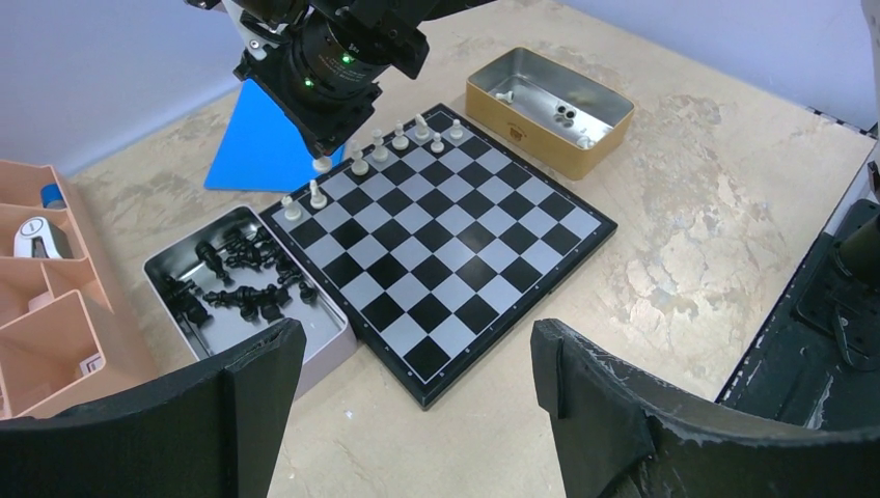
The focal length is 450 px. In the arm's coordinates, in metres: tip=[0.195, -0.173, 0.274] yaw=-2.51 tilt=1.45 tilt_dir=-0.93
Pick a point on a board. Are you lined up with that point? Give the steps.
Board: pixel (447, 238)
Going straight down, the gripper lands at: (444, 471)
Error right in the picture: about 0.002 m
Error up in the picture: about 0.221 m
Picture right, in the arm's axes = (cos(yaw), sin(yaw)) = (cos(-2.51), sin(-2.51)) = (-0.807, -0.590)
Picture up, in the arm's axes = (-sin(yaw), cos(yaw)) = (0.590, -0.807)
Move = error right * picture right + error up * picture up = 0.002 * (-0.807, -0.590) + 0.221 * (0.590, -0.807) = (0.129, -0.180) m
New position = tip + move = (0.195, -0.173) + (0.129, -0.180) = (0.324, -0.353) m
Length of the move = sqrt(0.129^2 + (-0.180)^2) = 0.221 m
Lined up (within 0.02 m)? 0.221 >= 0.02, so no
